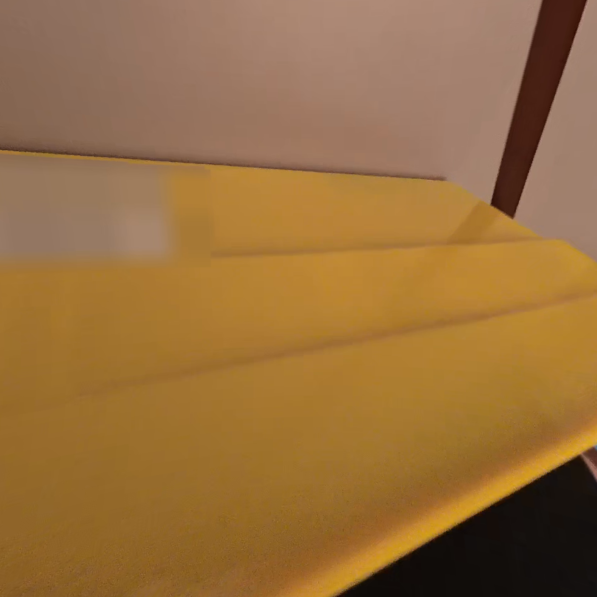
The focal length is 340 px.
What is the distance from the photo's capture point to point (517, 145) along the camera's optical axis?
0.469ft

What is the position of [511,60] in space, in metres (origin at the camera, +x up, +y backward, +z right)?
(0.083, -0.112, 0.075)

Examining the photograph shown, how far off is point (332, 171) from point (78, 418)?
10.7cm

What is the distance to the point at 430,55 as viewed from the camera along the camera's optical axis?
103 millimetres

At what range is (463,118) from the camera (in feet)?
0.403

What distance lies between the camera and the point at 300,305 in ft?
0.200

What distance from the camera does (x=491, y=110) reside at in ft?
0.408

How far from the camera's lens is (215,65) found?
88mm

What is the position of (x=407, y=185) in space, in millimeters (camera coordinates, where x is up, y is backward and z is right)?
(40, -118, 39)

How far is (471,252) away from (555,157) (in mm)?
119

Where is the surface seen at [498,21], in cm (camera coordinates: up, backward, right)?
(8.7, -10.2, 6.3)

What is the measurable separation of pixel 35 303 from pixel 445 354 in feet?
0.207

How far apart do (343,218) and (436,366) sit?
48mm

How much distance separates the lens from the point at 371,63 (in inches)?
3.91

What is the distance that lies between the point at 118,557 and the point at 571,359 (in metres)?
0.075

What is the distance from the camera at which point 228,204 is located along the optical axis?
0.277 feet

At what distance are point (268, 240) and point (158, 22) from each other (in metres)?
0.056

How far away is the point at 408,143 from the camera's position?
124 millimetres
